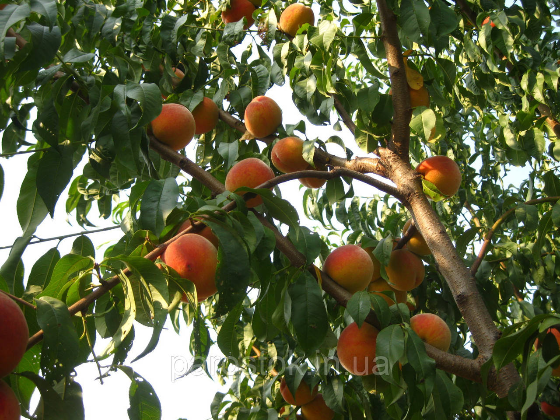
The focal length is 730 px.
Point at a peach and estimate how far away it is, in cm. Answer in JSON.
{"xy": [194, 262], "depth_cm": 83.0}
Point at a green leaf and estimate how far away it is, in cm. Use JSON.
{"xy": [229, 267], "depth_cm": 77.3}
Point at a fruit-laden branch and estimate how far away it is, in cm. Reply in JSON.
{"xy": [327, 281], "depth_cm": 102.0}
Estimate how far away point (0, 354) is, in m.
0.665
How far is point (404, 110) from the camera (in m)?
1.061
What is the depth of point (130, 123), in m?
0.851
